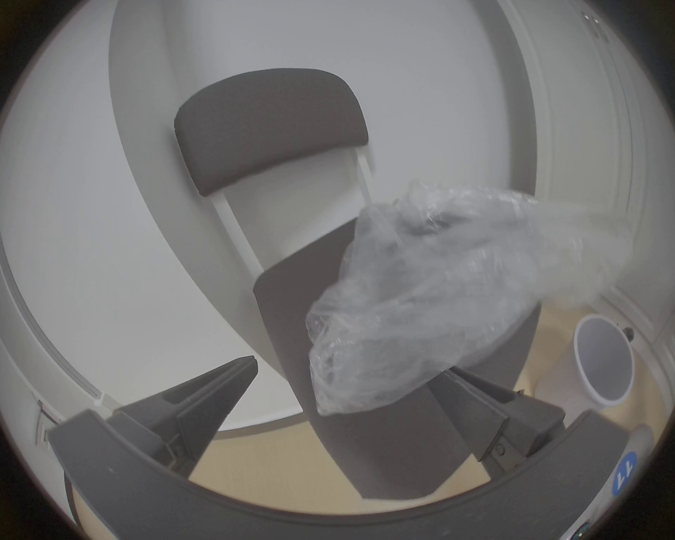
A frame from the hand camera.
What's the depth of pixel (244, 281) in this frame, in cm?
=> Roughly 34.4 cm from the viewpoint.
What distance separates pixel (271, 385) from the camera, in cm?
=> Close to 33.0 cm.
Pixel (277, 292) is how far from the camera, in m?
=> It's 0.263 m away.
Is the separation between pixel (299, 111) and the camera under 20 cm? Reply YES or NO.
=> NO
